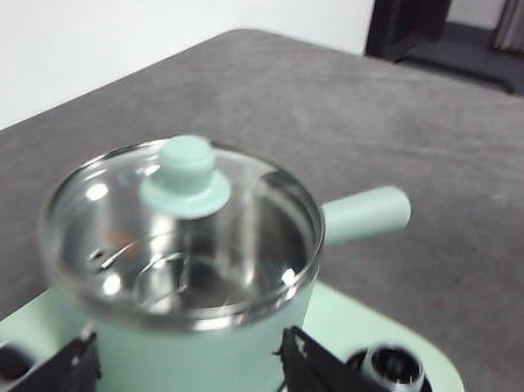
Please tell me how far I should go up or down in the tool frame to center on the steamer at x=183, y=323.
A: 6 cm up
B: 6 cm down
B
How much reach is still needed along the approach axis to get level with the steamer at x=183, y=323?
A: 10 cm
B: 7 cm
A
